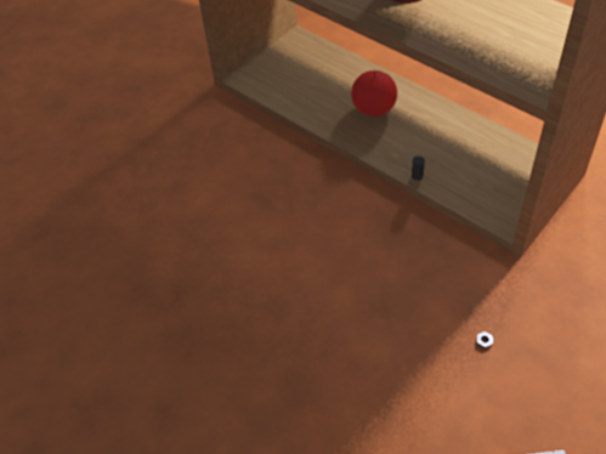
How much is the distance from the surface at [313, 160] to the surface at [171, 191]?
7.7 inches
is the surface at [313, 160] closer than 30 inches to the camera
no
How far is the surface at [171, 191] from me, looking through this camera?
39.9 inches
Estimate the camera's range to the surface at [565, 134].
30.7 inches
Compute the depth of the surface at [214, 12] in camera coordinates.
40.9 inches
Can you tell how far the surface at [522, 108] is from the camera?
29.6 inches
